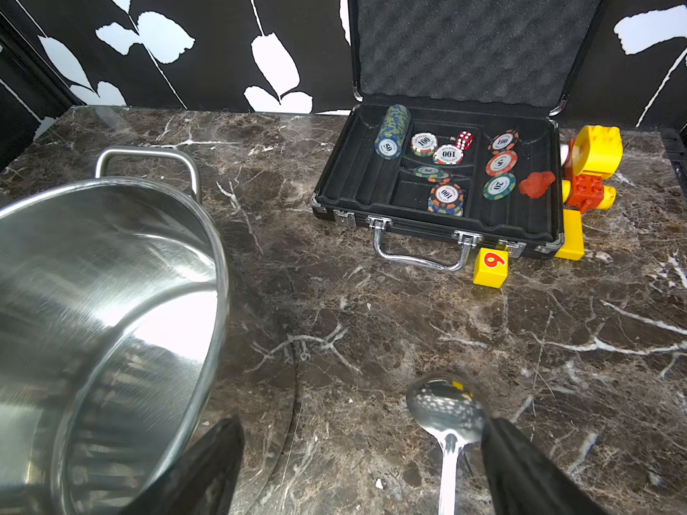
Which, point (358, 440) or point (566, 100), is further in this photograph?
point (566, 100)

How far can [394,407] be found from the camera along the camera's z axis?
10.47 inches

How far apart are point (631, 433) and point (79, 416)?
51.1 cm

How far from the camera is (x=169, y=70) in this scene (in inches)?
22.37

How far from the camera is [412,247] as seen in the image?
1.133 ft

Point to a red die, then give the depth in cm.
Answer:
(464,140), 39.0 cm

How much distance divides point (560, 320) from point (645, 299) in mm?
90

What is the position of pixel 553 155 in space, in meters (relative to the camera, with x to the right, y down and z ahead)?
(0.256, -0.115, 0.339)

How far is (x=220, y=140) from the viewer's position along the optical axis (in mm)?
516

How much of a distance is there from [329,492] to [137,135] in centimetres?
63.6

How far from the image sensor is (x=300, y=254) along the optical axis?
1.200 feet

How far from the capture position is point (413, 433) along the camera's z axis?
10.02 inches

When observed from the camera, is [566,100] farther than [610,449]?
Yes

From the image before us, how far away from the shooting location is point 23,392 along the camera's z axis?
0.264 metres

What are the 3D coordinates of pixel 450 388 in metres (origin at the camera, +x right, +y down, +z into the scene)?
(0.091, 0.104, 0.238)

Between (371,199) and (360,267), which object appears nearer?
(360,267)

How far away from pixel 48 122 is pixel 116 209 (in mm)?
682

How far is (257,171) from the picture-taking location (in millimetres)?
457
